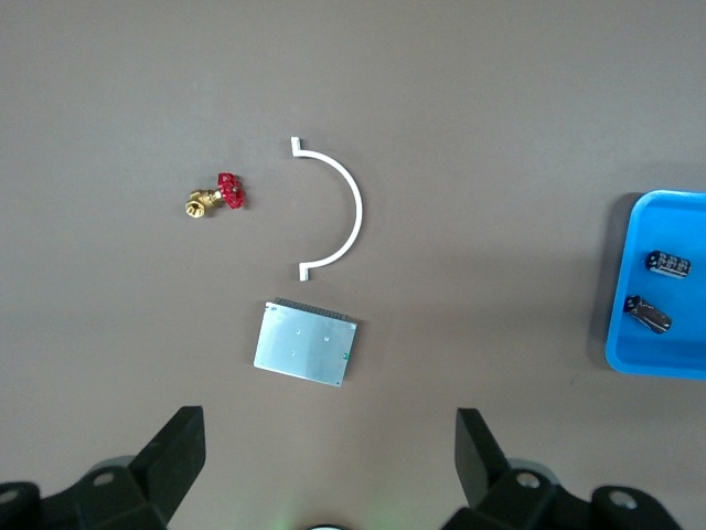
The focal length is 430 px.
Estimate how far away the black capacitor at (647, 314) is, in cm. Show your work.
Actual span ≈ 6.9 cm
Opposite edges: (626, 299), (668, 329)
Span in pixels = √((668 - 626)² + (329 - 299)²) = 52 px
Distance from the camera = focal length × actual span / span in pixels = 430 × 6.9 / 52 = 57.1 cm
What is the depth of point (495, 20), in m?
0.567
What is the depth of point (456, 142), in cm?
59.4
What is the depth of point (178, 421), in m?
0.136
